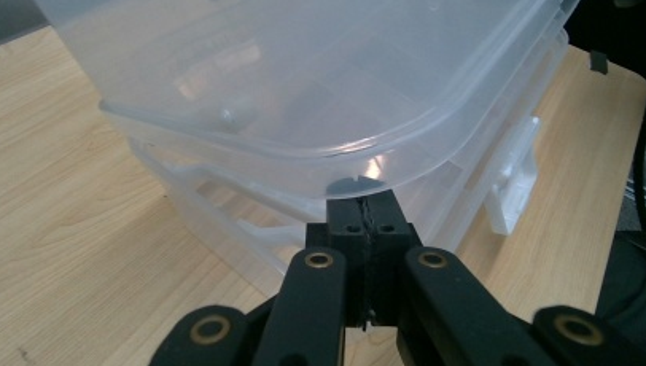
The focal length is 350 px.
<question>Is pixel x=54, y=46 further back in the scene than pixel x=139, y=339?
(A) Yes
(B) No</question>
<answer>(A) Yes</answer>
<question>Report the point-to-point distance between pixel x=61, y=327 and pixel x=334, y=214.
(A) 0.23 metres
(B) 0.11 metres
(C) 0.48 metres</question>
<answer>(A) 0.23 metres</answer>
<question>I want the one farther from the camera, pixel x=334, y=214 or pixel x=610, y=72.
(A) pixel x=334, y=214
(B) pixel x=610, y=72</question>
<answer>(B) pixel x=610, y=72</answer>
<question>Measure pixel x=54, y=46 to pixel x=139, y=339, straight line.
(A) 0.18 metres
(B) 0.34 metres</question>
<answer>(B) 0.34 metres</answer>
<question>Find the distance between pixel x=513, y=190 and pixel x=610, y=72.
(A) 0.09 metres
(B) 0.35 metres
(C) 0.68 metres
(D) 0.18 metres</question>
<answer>(B) 0.35 metres</answer>
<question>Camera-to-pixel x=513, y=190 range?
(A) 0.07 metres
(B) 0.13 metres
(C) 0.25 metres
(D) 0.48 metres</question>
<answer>(C) 0.25 metres</answer>
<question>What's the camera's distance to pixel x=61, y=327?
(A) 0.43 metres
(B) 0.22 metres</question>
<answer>(B) 0.22 metres</answer>
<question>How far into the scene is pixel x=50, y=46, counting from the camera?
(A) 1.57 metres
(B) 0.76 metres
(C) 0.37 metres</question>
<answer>(C) 0.37 metres</answer>
